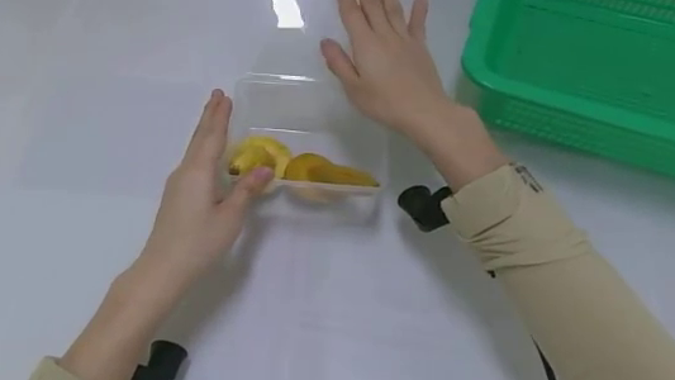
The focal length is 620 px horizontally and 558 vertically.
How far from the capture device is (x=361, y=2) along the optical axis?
19.44 inches

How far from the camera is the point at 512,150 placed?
61.0 cm

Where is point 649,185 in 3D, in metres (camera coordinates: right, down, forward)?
(0.262, -0.009, 0.585)

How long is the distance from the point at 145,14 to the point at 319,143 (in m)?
0.253

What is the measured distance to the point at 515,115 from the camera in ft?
1.806

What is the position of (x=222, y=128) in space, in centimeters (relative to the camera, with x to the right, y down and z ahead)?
(-8.4, -4.9, 44.7)

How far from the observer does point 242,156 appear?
487 millimetres

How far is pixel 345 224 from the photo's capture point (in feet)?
1.768

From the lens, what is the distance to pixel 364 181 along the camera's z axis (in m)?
0.510

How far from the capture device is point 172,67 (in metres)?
0.592

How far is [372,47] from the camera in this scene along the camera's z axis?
1.527 ft

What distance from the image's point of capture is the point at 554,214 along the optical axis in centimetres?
40.4

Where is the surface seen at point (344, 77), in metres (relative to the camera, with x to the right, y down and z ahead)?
(0.006, -0.093, 0.466)
